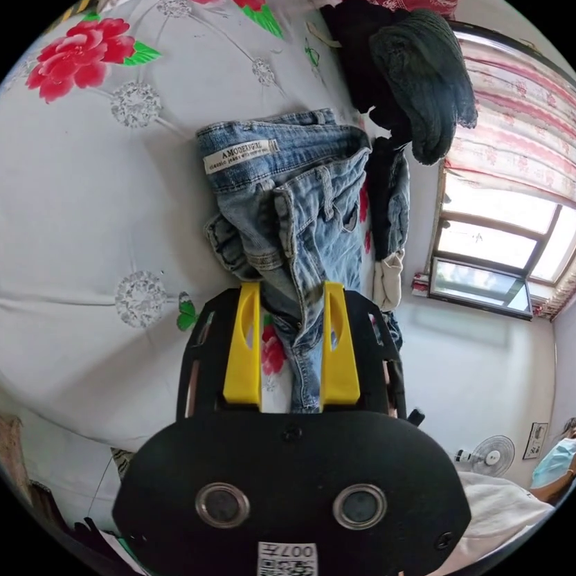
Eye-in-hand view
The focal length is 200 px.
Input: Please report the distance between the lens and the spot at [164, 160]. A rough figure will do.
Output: 103 mm.
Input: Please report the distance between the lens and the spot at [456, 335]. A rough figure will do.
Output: 1675 mm.
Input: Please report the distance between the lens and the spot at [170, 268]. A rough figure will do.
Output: 126 mm.
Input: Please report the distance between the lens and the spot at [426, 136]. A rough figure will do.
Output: 234 mm.
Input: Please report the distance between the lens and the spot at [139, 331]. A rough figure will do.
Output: 113 mm.
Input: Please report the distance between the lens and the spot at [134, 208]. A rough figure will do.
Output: 97 mm.
